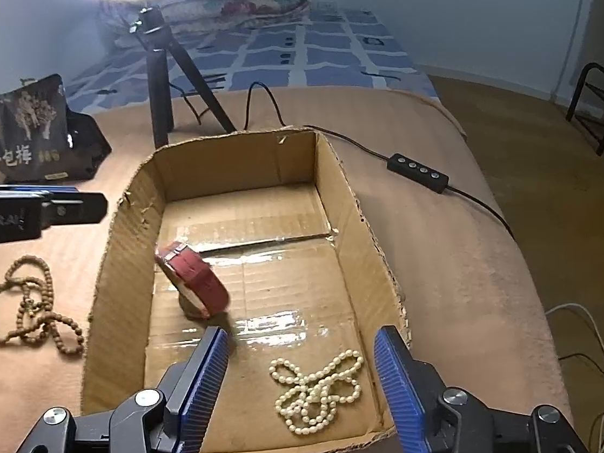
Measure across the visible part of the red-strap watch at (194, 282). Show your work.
Actual size ≈ 5.8 cm
Edges: (172, 242), (214, 317)
Apparent size = √((214 - 172)² + (317 - 242)²) = 86 px
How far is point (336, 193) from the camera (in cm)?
26.3
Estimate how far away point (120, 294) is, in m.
0.20
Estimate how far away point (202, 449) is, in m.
0.17
